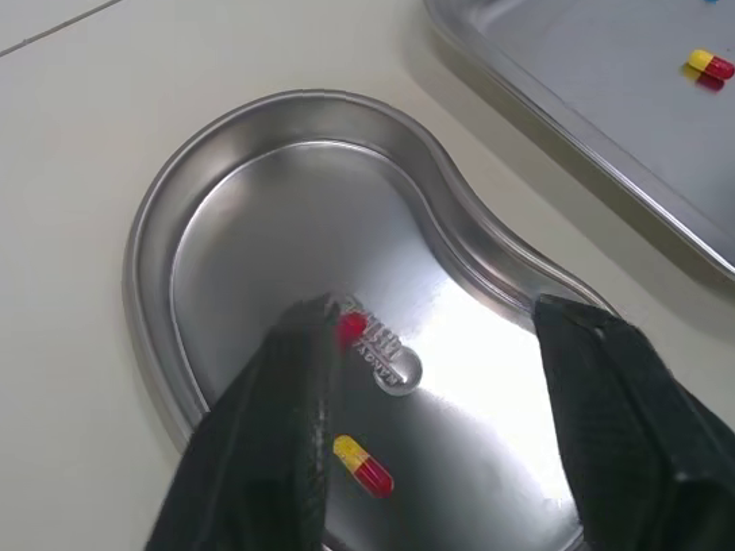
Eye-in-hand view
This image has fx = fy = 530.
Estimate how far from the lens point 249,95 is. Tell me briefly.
About 208 mm.
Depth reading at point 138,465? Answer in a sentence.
I'd estimate 152 mm.
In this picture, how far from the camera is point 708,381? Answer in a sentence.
The depth is 160 mm.
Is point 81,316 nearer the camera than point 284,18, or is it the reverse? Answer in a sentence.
Point 81,316 is nearer.
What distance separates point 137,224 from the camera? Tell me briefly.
Close to 174 mm.
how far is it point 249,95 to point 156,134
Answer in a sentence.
I get 38 mm.
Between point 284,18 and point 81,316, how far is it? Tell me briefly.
About 145 mm apart.
